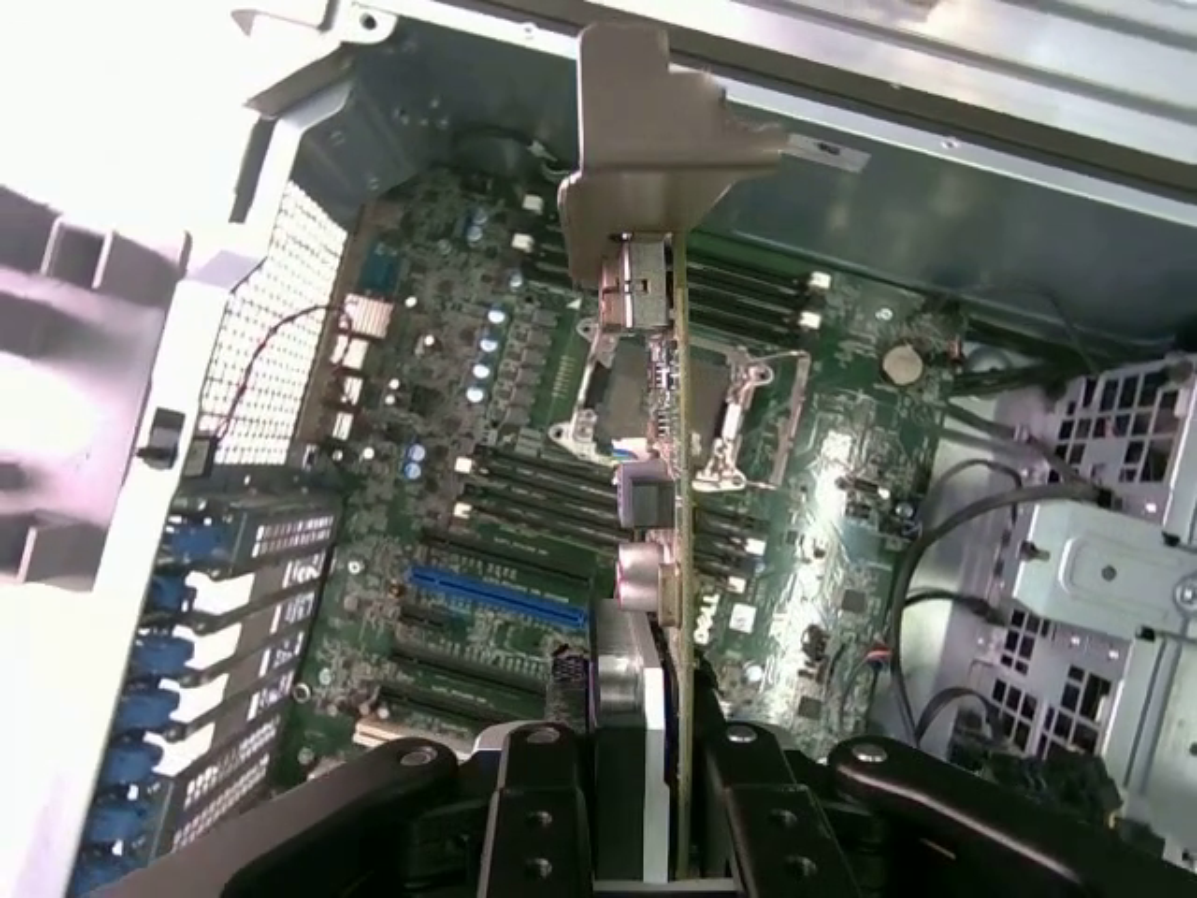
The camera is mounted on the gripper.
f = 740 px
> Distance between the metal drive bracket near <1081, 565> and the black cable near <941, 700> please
102 millimetres
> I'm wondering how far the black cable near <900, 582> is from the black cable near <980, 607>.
53 millimetres
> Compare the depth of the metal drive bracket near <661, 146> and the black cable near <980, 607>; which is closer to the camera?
The metal drive bracket
